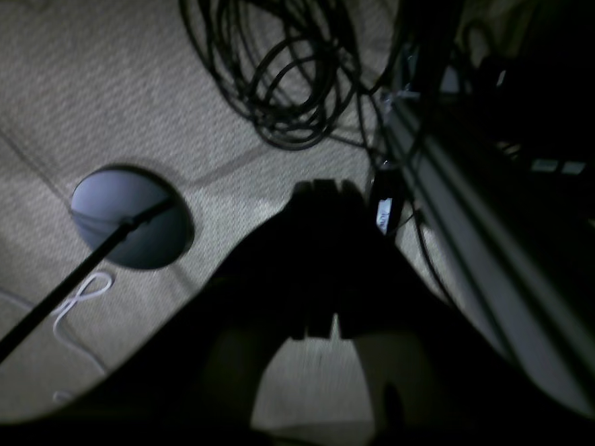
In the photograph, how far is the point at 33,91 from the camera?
67.9 centimetres

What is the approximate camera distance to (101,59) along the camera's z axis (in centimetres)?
63.5

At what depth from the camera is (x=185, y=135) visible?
674 millimetres

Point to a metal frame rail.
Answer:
(494, 238)

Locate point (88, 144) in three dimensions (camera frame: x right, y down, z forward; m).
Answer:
(-0.385, -0.145, 0.711)

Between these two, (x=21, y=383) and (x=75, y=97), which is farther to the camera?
(x=21, y=383)

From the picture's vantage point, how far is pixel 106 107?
0.67 meters

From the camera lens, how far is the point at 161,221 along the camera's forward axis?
29.26 inches

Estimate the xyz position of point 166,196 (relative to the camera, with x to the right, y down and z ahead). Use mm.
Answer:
(-246, -50, 718)

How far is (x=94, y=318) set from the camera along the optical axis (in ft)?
2.92

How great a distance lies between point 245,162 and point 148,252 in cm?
29.2

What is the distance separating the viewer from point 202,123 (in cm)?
66.0

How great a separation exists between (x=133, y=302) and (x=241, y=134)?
474mm

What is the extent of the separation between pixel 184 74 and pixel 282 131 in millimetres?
184

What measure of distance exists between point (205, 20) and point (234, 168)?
0.792ft

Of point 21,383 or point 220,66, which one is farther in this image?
point 21,383

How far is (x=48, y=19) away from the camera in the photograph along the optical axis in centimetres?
61.9
